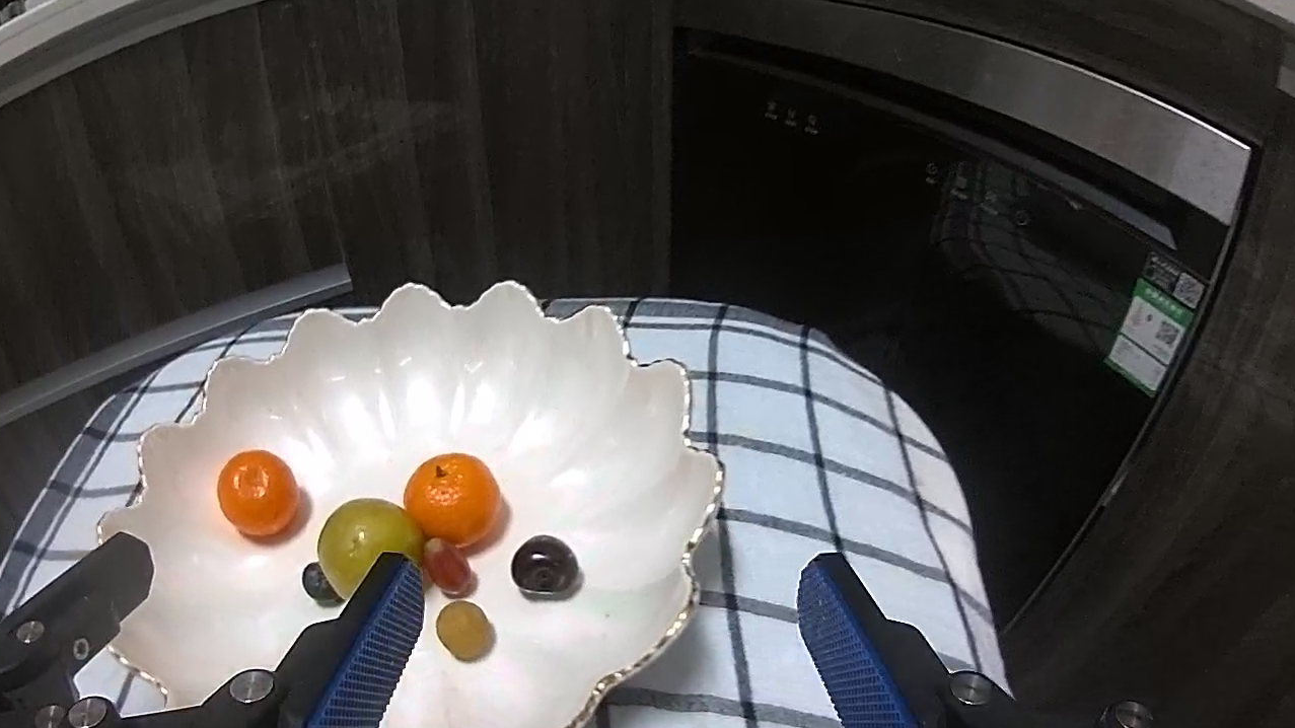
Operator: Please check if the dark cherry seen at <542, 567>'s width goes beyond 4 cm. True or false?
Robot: false
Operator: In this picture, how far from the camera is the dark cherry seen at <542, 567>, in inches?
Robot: From the lens, the dark cherry seen at <542, 567> is about 10.1 in away.
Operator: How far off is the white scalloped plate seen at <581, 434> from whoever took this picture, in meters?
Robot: The white scalloped plate seen at <581, 434> sits 0.324 m from the camera.
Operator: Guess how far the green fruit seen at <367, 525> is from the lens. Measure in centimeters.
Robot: The camera sees the green fruit seen at <367, 525> at a depth of 24.2 cm.
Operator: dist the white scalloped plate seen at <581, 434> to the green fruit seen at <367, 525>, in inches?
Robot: A straight line from the white scalloped plate seen at <581, 434> to the green fruit seen at <367, 525> would be 4.9 in long.
